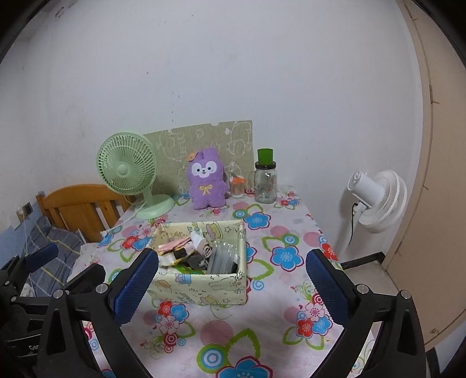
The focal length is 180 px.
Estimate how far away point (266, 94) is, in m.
0.581
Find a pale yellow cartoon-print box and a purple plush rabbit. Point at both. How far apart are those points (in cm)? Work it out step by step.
Pale yellow cartoon-print box: at (201, 289), depth ≈ 27.0 cm
Purple plush rabbit: at (207, 189), depth ≈ 61.3 cm
Offset across the image ≈ 18.6 cm
Depth offset = 61.3 − 27.0 = 34.3 cm
Total distance = √(offset across the image² + depth offset²) = √(18.6² + 34.3²) = 39.0 cm
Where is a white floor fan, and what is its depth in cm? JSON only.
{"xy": [382, 194], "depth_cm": 53.9}
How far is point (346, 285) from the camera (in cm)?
6.8
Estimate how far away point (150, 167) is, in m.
0.513
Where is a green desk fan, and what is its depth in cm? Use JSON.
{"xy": [127, 158], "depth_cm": 46.2}
